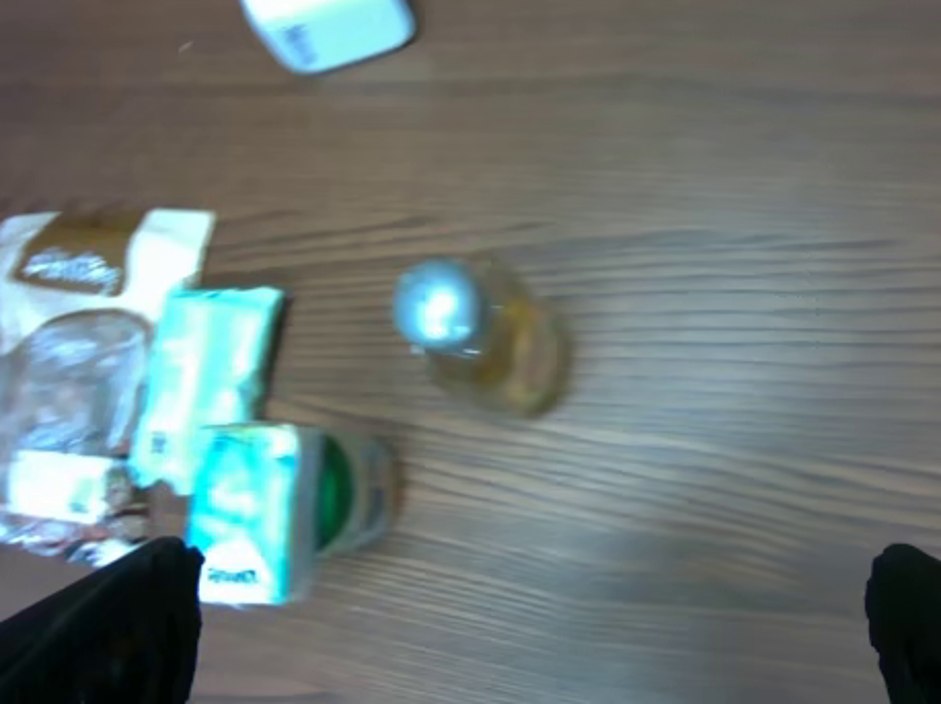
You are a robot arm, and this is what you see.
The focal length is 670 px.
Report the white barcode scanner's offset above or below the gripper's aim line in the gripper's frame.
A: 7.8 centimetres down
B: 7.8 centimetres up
B

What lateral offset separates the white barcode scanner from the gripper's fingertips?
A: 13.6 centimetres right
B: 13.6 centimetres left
B

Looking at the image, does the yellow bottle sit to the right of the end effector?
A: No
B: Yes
A

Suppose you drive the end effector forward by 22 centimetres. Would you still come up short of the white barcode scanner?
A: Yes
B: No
A

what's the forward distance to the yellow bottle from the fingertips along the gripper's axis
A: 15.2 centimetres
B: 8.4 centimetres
A

